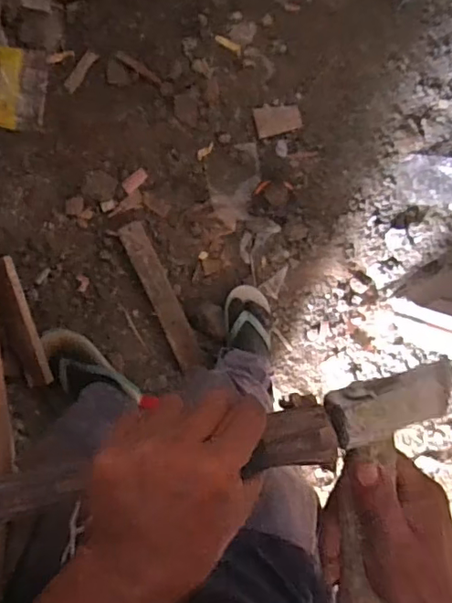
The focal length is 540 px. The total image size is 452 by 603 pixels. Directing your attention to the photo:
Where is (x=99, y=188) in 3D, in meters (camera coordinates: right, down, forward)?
(-0.251, -0.224, 1.066)

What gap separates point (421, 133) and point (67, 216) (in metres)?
0.747

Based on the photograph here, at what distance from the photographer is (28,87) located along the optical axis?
1030 mm

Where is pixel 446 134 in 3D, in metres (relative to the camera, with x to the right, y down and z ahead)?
(0.456, -0.344, 1.139)

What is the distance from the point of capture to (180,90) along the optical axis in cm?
108.6

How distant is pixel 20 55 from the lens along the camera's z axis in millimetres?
1017

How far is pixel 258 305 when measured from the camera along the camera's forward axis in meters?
1.133

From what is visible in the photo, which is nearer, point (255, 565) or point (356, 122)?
point (255, 565)

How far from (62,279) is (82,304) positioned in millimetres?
66

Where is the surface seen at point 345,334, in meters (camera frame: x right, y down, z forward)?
(0.254, 0.071, 1.167)

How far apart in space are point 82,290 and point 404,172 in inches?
27.78

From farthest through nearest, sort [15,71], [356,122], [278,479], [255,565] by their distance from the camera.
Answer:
[356,122] > [15,71] > [278,479] > [255,565]

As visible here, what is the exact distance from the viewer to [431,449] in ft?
4.047

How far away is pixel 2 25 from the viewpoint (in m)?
1.002

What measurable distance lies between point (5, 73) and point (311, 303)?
760 mm

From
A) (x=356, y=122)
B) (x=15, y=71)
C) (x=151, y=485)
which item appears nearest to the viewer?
(x=151, y=485)

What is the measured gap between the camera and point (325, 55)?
3.666 ft

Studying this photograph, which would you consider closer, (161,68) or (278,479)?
(278,479)

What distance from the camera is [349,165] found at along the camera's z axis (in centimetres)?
114.7

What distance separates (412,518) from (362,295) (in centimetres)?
85.4

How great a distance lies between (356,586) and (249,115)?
3.145 ft

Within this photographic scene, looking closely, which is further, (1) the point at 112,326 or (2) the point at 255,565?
(1) the point at 112,326

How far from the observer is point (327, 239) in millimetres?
1142
